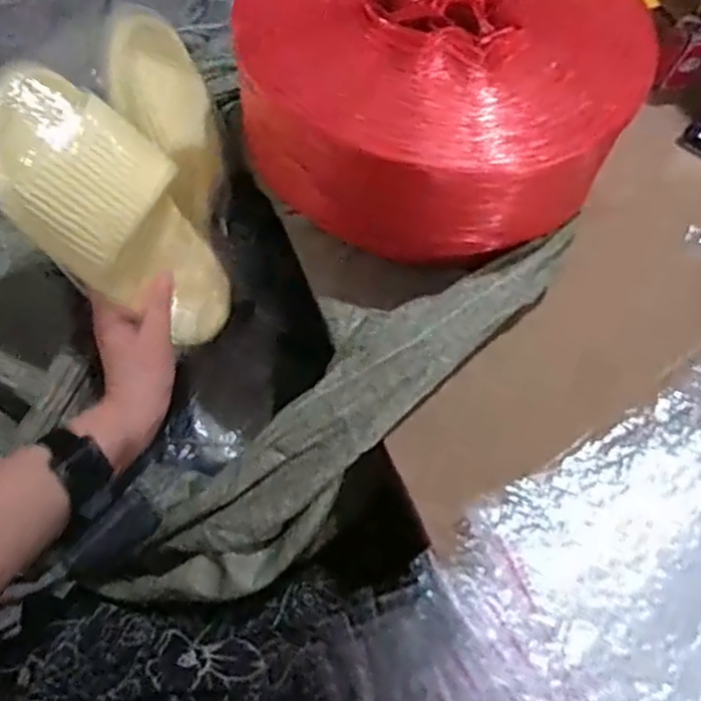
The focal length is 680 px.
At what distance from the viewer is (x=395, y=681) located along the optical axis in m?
0.450

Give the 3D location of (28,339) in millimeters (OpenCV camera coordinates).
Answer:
(-297, -11, 580)

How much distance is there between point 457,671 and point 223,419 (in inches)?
13.63

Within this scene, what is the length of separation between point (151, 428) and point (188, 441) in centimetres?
16.0

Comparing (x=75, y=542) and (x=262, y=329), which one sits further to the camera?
(x=262, y=329)

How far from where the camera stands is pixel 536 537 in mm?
453

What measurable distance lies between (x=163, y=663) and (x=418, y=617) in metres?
0.186

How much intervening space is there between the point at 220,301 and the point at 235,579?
0.706 ft

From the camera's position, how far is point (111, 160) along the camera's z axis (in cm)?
44.6

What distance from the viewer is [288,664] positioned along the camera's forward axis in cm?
53.8

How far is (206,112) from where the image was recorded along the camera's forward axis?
22.31 inches

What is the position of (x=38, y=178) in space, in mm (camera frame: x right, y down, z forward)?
(-217, -119, 423)

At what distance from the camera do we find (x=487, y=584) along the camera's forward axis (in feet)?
1.474

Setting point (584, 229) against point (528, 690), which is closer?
point (528, 690)

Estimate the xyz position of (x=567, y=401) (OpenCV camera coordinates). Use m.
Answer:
(0.167, 0.032, 0.622)

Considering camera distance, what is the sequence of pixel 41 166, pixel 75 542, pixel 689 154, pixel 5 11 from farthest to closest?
pixel 5 11 > pixel 689 154 > pixel 75 542 > pixel 41 166

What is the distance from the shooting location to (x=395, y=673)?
452 mm

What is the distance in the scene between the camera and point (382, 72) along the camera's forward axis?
0.448 meters

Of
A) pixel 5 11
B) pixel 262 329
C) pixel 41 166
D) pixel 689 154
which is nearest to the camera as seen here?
pixel 41 166

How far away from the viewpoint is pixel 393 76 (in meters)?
0.448

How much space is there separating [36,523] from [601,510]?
0.355m

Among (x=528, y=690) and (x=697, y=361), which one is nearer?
(x=528, y=690)

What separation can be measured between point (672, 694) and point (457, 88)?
36.0 centimetres
